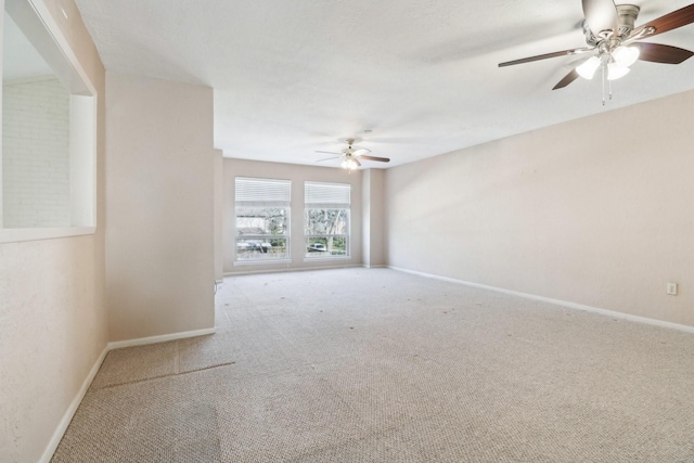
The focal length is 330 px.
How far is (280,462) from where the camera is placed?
158cm

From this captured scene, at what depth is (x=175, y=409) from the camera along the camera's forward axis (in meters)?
2.04

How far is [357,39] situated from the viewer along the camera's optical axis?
247 cm

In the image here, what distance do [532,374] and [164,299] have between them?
10.7 feet

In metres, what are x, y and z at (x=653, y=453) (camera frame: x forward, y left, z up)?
(1.65, -1.52, -1.10)

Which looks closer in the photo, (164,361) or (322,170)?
(164,361)

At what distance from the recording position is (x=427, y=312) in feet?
13.7

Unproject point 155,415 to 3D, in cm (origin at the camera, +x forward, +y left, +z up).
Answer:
(197, 113, -109)

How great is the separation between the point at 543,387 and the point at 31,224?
4.74 meters

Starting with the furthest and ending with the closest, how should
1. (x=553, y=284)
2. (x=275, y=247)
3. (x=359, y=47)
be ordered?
(x=275, y=247) → (x=553, y=284) → (x=359, y=47)

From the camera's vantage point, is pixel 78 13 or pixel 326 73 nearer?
pixel 78 13

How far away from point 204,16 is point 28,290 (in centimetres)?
189

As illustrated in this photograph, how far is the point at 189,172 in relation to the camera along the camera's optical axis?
3256 millimetres

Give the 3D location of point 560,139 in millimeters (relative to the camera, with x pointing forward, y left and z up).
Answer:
(4547, -2918, 1262)

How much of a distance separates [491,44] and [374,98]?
136 centimetres

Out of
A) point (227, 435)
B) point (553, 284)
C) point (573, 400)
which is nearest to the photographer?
point (227, 435)

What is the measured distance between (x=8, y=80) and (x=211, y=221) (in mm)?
2352

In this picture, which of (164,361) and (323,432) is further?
(164,361)

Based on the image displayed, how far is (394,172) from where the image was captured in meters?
7.88

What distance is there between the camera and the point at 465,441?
173cm

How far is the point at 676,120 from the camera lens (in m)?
3.53

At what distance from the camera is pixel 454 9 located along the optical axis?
83.5 inches

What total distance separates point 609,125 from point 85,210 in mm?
5515
